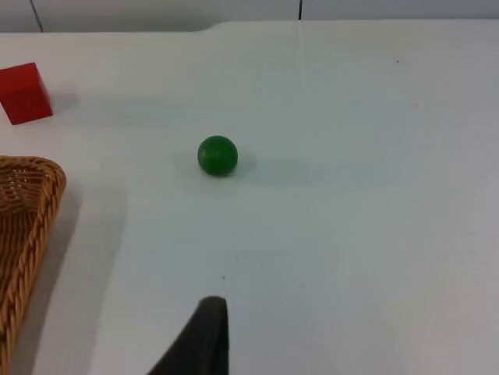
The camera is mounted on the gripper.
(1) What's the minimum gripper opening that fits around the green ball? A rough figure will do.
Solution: From the image, the width of the green ball is estimated at 0.04 m.
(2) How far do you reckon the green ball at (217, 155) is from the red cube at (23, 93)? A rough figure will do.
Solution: Measured in 3D, the distance from the green ball to the red cube is 0.25 m.
